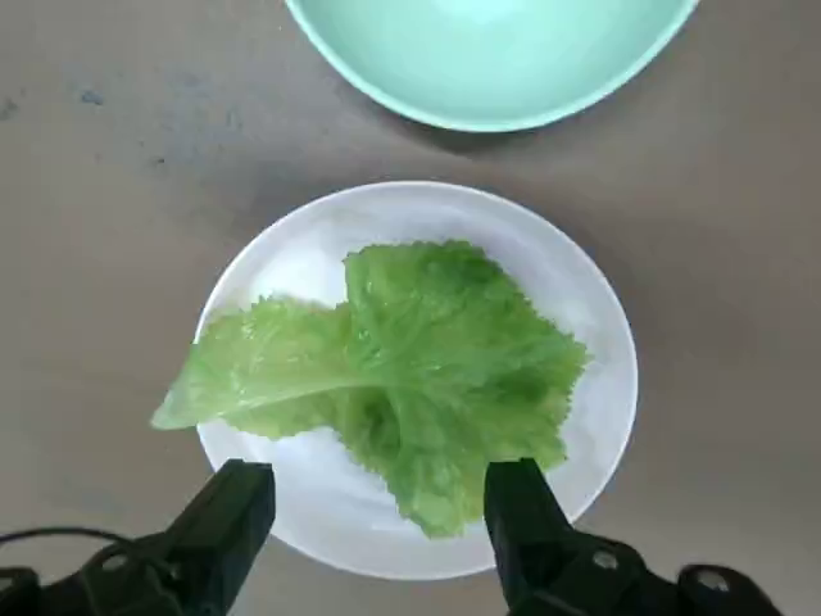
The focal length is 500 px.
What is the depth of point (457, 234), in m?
0.196
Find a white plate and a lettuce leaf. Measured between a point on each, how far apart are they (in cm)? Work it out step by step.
White plate: at (338, 516), depth ≈ 23.7 cm
Lettuce leaf: at (438, 372), depth ≈ 20.3 cm
Gap in the image plane ≈ 8.7 cm
Depth gap = 23.7 - 20.3 = 3.4 cm
Distance = √(gap in the image plane² + depth gap²) = √(8.7² + 3.4²) = 9.3 cm
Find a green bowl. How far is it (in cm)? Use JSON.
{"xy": [463, 64], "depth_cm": 17.0}
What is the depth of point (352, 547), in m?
0.237
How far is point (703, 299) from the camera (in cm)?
20.9
